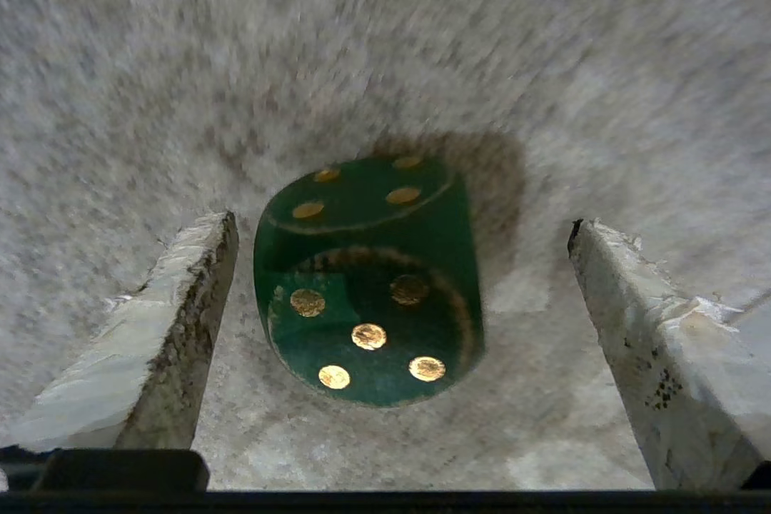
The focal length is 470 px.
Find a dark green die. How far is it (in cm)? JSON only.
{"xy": [368, 285], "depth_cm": 9.6}
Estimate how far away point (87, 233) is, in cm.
16.6
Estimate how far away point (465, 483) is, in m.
0.195
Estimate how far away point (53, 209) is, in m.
0.164
